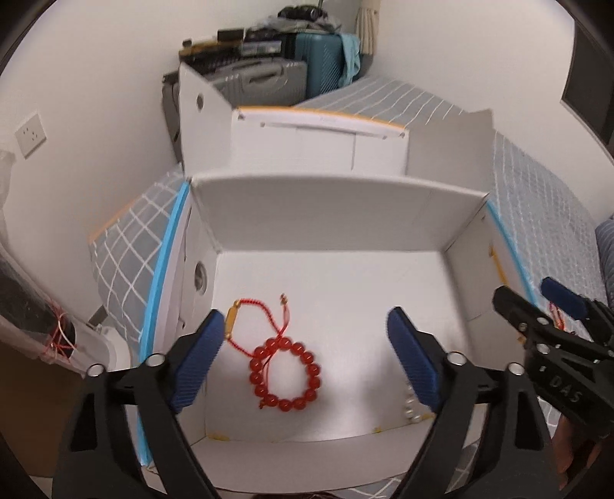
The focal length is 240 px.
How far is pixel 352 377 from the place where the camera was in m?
0.214

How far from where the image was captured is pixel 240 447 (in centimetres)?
15.5

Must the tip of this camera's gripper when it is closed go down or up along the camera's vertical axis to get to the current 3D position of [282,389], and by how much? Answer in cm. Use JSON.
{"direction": "down", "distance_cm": 10.0}

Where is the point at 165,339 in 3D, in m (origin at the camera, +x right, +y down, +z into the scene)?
(-0.095, 0.059, 0.133)

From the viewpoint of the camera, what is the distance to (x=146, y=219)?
0.988 ft

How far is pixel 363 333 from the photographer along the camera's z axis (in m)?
0.242

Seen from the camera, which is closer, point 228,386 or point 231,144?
point 228,386

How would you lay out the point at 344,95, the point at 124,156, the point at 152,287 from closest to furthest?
the point at 152,287 < the point at 124,156 < the point at 344,95

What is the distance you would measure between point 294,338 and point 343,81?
3.258 ft

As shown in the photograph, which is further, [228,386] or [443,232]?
[443,232]

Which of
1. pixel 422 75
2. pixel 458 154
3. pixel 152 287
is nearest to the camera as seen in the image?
pixel 152 287

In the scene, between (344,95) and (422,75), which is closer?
(344,95)

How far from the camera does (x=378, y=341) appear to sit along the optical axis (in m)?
0.237

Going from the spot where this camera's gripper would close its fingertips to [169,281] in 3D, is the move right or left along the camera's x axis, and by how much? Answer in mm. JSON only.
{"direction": "left", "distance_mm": 96}

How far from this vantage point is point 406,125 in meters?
0.646

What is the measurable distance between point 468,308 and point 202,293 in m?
0.324

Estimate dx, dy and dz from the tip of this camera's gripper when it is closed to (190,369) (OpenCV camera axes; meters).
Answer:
(-0.041, 0.008, -0.060)

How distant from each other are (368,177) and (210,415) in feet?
0.908

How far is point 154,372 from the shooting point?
6.0cm

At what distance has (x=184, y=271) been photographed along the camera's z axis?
178 mm

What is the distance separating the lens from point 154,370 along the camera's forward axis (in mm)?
61

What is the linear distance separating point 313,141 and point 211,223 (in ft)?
0.833

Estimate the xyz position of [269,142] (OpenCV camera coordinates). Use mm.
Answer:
(-63, -192, 380)

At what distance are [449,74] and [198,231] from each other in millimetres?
1220

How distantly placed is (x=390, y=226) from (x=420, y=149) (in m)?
0.223

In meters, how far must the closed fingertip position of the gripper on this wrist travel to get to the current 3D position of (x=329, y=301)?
0.135

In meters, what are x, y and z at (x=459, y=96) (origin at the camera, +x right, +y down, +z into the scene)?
(0.729, -0.732, 0.748)
